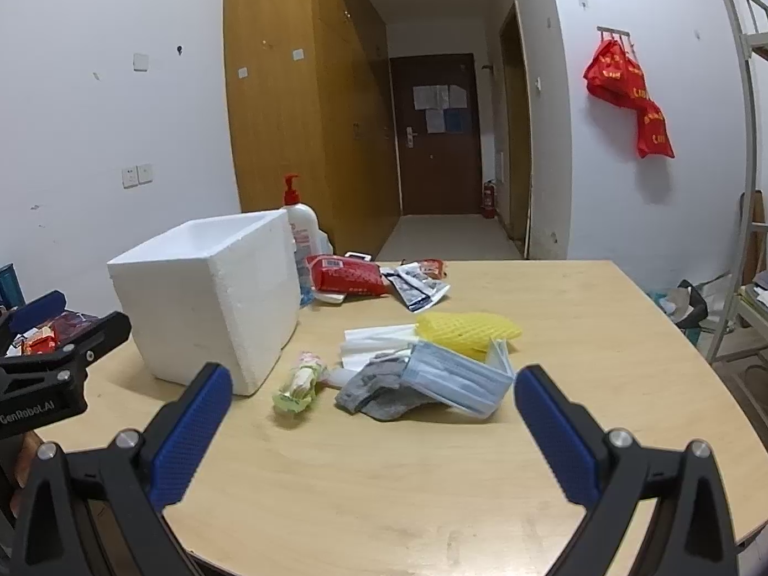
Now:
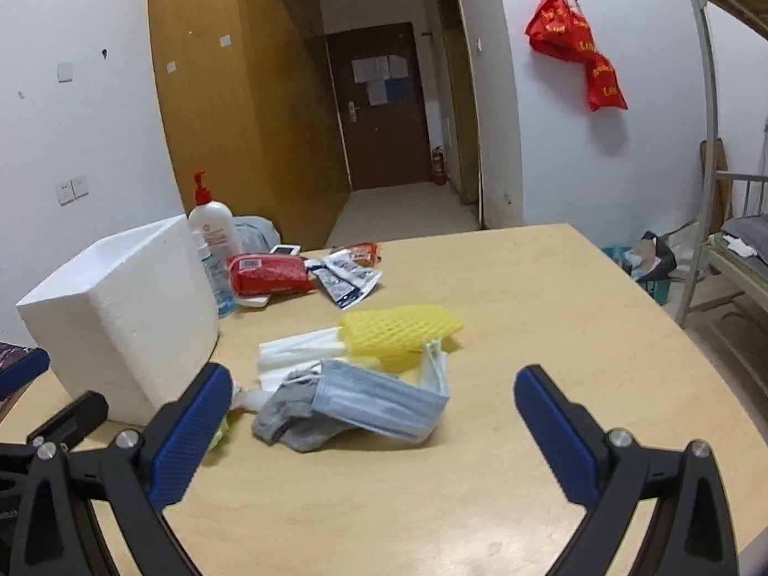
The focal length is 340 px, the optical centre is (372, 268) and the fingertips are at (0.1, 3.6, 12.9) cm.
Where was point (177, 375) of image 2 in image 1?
[263, 348]
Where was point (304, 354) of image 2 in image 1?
[385, 342]
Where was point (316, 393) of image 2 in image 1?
[407, 368]
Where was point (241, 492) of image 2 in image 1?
[324, 452]
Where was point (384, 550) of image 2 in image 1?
[453, 503]
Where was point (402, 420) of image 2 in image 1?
[475, 396]
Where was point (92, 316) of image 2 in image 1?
[206, 281]
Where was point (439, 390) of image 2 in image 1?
[507, 373]
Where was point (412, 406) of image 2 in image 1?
[485, 385]
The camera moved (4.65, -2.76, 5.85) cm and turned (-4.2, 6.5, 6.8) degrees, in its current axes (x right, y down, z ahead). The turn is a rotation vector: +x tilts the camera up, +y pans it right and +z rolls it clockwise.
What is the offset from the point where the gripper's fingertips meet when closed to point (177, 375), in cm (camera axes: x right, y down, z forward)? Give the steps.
Same point in image 1: (263, 348)
Lens distortion: too large to triangulate
Depth by eye: about 28.8 cm
Right of the camera: about -19.6 cm
Down from the camera: about 10.7 cm
Offset = (right, down, depth) - fingertips = (-19.6, 10.7, 28.8) - (0.1, 3.6, 12.9) = (-19.7, 7.1, 15.9) cm
Would the fingertips close on that exact spot? no
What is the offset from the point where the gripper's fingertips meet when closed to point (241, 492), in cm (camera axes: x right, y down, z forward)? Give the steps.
Same point in image 1: (324, 452)
Lens distortion: too large to triangulate
Depth by eye: about 20.2 cm
Right of the camera: about -9.9 cm
Down from the camera: about 16.9 cm
Offset = (right, down, depth) - fingertips = (-9.9, 16.9, 20.2) - (0.1, 3.6, 12.9) = (-10.0, 13.3, 7.3) cm
Would the fingertips close on that exact spot? no
